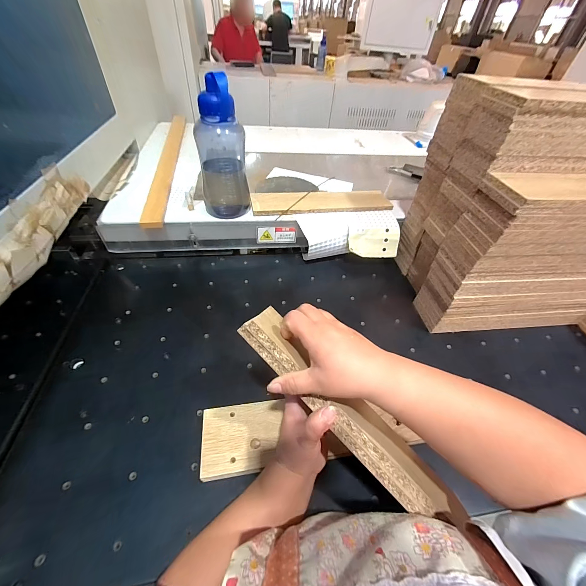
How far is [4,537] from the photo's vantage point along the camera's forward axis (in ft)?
1.05

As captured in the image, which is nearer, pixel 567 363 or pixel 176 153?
pixel 567 363

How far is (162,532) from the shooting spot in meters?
0.33

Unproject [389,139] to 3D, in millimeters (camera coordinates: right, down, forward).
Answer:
(386, -616, 1079)

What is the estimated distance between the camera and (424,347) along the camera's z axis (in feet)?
1.82

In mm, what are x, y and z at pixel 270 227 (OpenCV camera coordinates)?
(-56, -161, 653)

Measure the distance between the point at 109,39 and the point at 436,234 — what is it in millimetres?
921

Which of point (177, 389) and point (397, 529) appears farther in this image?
point (177, 389)

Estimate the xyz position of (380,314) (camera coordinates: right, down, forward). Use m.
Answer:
(0.200, 0.049, 0.617)

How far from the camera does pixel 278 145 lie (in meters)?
0.95

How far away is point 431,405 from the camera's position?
243mm

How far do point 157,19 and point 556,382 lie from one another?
6.278 ft

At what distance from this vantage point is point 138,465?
38.0 cm

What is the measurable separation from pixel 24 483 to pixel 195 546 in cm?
27.1

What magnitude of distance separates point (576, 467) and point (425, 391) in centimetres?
11.9

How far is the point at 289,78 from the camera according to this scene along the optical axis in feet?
6.28

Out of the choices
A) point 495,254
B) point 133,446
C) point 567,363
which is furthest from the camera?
point 567,363

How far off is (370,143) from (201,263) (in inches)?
32.23

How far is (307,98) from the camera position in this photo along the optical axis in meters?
1.95

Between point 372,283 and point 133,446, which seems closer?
point 133,446

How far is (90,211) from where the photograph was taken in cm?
70.8

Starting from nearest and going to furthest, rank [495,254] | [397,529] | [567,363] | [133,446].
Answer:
[397,529] < [133,446] < [495,254] < [567,363]

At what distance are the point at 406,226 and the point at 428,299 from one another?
0.686ft
